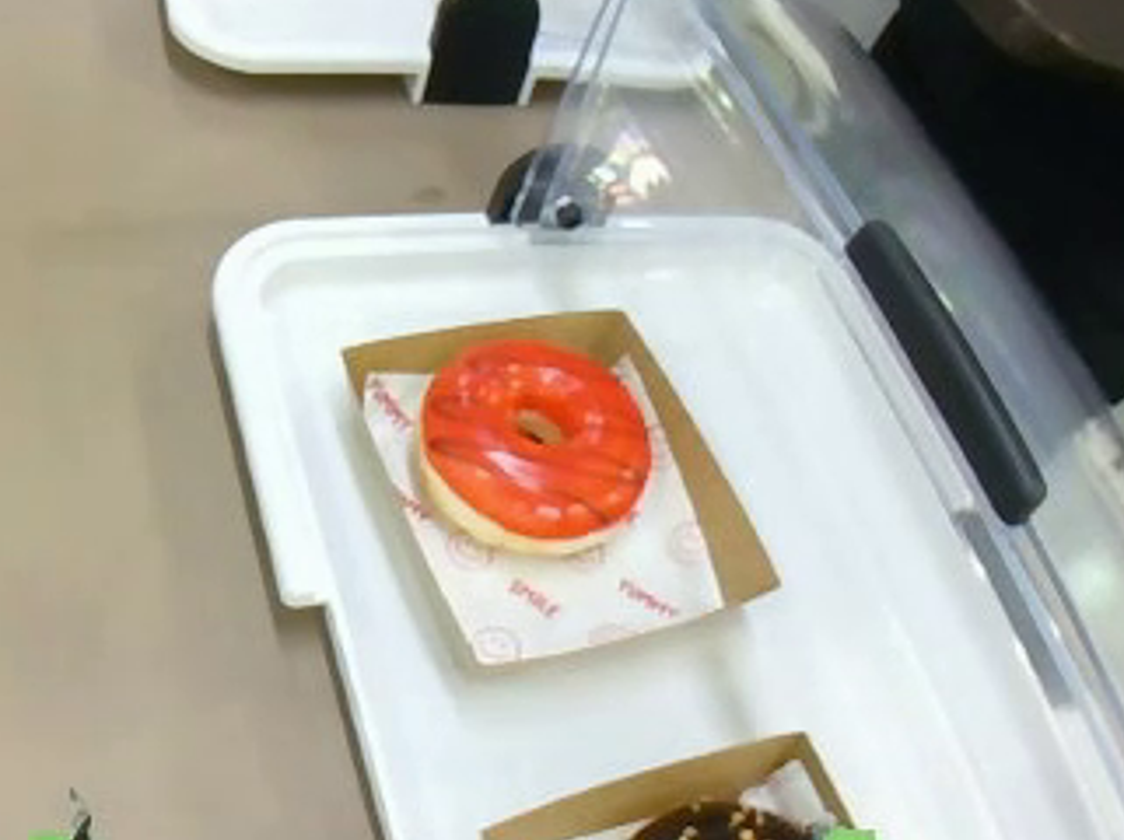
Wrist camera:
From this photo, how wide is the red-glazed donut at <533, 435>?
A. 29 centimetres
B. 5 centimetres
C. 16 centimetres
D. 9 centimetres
D.
